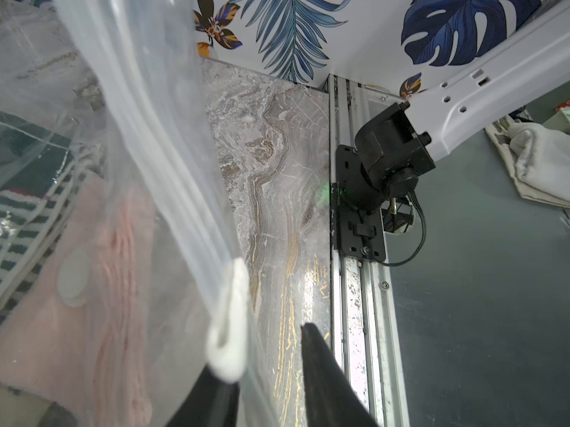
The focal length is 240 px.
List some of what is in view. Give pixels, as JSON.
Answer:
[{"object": "round white valve", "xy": [73, 275]}]

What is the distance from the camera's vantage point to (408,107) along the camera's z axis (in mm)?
265

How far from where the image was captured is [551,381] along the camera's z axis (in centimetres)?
35.2

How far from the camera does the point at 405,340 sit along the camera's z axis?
32.4cm

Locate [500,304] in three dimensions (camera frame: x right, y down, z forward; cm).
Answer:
(32.5, 12.8, 38.5)

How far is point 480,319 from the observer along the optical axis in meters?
0.365

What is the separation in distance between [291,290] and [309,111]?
1.084 ft

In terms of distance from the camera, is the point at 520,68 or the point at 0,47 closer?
the point at 520,68

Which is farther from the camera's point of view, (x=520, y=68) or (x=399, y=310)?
(x=399, y=310)

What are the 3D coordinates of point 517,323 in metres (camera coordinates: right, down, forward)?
(0.342, 0.152, 0.377)

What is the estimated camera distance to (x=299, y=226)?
0.358 metres

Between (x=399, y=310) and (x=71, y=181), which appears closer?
(x=71, y=181)

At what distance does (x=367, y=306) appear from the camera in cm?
33.3

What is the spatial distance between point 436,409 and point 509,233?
0.331 m

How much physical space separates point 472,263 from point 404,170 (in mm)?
248

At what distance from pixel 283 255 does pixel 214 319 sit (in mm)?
248

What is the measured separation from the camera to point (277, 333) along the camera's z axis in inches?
11.40

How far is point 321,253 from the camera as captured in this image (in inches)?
13.77
